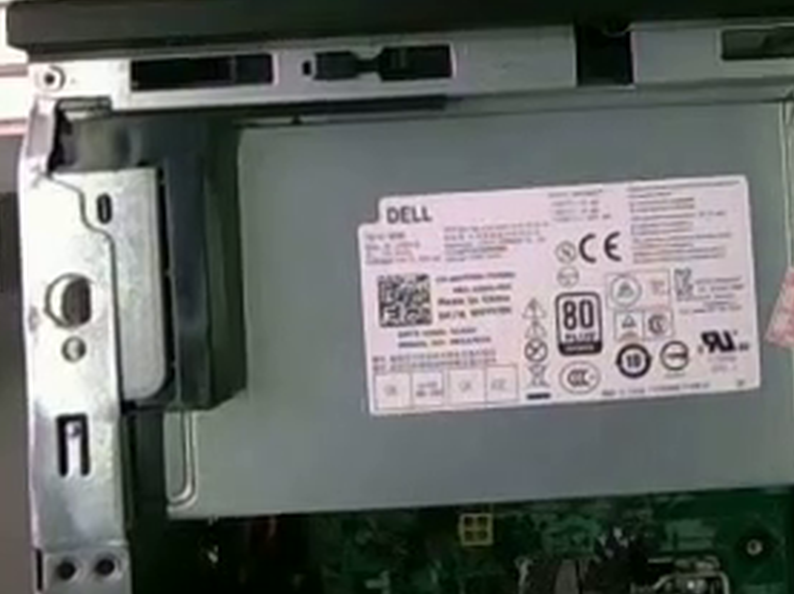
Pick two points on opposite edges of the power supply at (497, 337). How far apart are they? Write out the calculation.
Physical span ≈ 7.6 cm
Opposite edges: (485, 110), (507, 500)
Apparent span = √((507 − 485)² + (500 − 110)²) = 391 px
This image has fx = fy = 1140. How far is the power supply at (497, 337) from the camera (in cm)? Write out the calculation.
Distance = focal length × physical span / apparent span = 1140 × 7.6 / 391 = 22.2 cm
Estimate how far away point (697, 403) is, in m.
0.223
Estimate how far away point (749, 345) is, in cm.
22.4
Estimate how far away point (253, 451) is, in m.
0.221
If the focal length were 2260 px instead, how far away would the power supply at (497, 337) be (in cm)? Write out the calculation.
Distance = focal length × physical span / apparent span = 2260 × 7.6 / 391 = 43.9 cm
